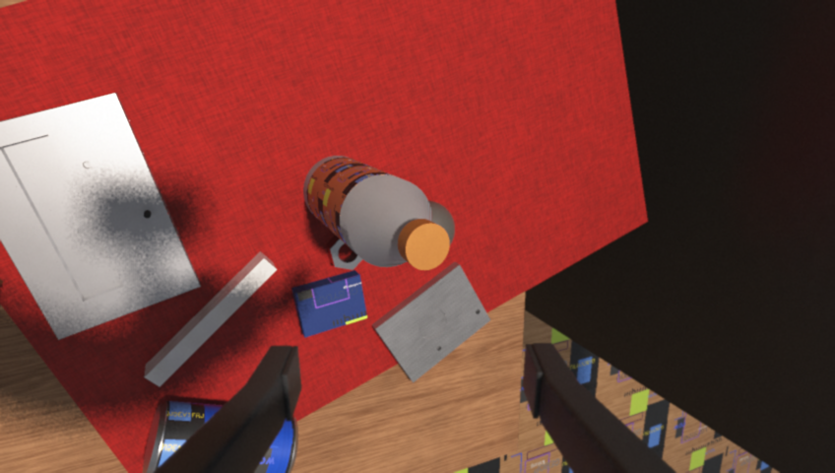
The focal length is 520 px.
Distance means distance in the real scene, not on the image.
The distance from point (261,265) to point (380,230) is 0.169 m.
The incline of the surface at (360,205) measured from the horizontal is 64°.
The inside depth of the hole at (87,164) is 0.006 m.
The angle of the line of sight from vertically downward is 29°.
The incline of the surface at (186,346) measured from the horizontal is 0°.
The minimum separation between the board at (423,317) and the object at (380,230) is 0.110 m.
